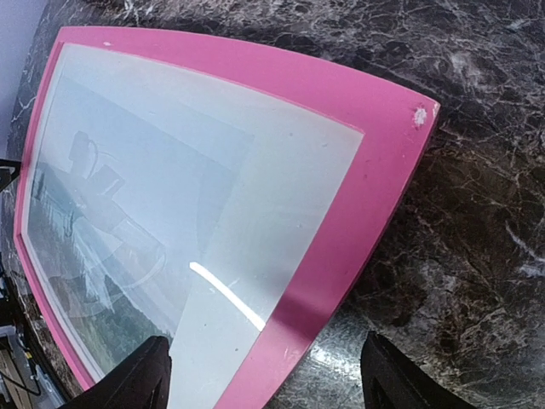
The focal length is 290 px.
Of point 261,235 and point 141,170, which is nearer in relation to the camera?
point 261,235

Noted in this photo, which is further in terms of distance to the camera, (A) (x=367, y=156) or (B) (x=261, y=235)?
(B) (x=261, y=235)

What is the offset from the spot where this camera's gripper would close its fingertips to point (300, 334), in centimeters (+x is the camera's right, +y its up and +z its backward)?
(1.3, 0.2, -1.2)

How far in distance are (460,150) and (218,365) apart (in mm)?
151

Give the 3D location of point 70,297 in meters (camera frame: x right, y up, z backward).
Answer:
(-0.194, -0.092, -0.237)

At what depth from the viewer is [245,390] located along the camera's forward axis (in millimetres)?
119

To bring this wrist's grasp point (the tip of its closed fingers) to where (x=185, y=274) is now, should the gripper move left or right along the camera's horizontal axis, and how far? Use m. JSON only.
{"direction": "left", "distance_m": 0.043}

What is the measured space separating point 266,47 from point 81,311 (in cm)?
26.4

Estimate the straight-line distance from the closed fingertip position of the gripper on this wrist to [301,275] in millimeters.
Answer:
31

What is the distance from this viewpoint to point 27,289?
1.204 ft

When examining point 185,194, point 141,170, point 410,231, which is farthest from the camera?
point 141,170

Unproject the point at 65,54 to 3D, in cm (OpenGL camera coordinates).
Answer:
(-24.4, 18.5, -26.6)

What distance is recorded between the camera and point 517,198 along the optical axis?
3.19 inches

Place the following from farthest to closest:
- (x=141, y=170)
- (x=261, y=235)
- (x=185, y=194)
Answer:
(x=141, y=170) → (x=185, y=194) → (x=261, y=235)

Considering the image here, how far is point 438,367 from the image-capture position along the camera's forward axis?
0.093 meters

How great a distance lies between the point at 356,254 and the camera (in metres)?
0.096

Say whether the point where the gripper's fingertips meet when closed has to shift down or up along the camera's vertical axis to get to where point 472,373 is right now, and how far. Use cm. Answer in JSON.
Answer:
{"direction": "down", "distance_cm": 1.8}

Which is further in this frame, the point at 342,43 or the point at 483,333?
the point at 342,43

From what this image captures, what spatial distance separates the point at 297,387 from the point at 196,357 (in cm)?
5.8

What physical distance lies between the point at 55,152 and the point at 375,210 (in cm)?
31.4

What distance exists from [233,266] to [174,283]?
0.045 meters

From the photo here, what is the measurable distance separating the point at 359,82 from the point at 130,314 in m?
0.194

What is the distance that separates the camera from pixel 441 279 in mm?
96

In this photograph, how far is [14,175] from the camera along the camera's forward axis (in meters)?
0.335

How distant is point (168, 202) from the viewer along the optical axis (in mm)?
156

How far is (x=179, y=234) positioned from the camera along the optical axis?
0.498 feet

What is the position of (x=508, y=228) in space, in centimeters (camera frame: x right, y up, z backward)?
(9.2, -0.9, -8.3)
